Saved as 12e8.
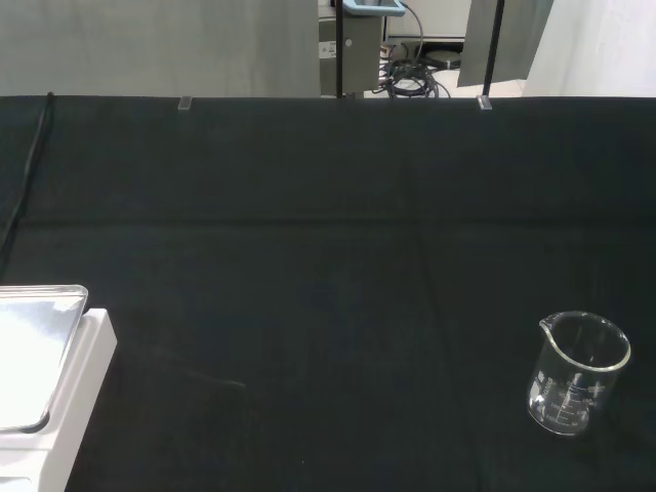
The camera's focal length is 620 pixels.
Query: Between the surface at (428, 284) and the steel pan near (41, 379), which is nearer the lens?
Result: In this photo, of the steel pan near (41, 379) and the surface at (428, 284), the one closer to the camera is the steel pan near (41, 379).
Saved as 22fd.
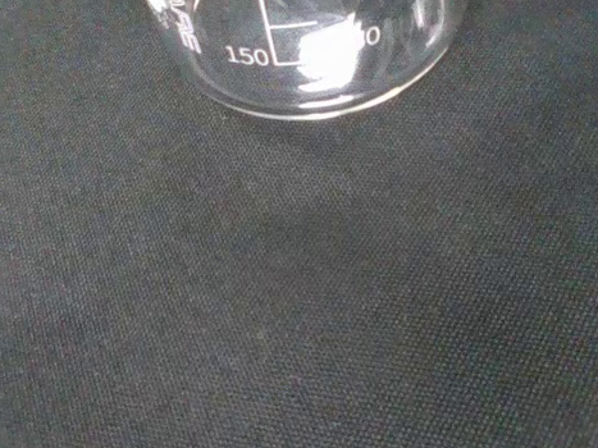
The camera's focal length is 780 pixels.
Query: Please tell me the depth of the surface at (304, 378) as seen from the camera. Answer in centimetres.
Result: The depth of the surface at (304, 378) is 14.3 cm.
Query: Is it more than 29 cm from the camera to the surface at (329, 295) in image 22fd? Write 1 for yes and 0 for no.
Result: 0
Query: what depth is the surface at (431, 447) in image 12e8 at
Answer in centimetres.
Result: The camera sees the surface at (431, 447) in image 12e8 at a depth of 59.8 cm.
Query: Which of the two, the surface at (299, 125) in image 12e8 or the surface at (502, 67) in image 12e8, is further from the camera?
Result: Between the surface at (502, 67) in image 12e8 and the surface at (299, 125) in image 12e8, the one that lies farther from the camera is the surface at (502, 67) in image 12e8.
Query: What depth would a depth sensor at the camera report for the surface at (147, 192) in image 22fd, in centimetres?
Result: Seen from the camera, the surface at (147, 192) in image 22fd lies at a depth of 17.0 cm.
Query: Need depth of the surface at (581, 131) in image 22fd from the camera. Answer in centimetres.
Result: Measured from the camera, the surface at (581, 131) in image 22fd is 15.7 cm away.
